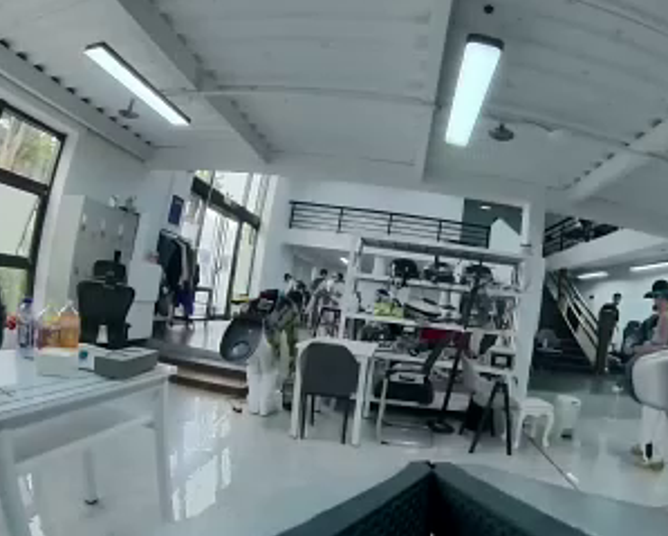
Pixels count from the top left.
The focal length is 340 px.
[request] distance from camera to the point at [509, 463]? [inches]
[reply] It's about 86.7 inches away.
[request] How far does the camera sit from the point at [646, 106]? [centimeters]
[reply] That's 178.3 centimeters.
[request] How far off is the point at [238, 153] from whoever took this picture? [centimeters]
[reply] 468.2 centimeters from the camera.
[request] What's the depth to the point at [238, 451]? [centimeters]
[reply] Maybe 231.3 centimeters.
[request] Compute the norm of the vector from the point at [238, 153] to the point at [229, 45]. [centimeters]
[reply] Estimated: 223.1 centimeters.
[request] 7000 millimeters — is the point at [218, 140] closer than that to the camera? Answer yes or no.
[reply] yes
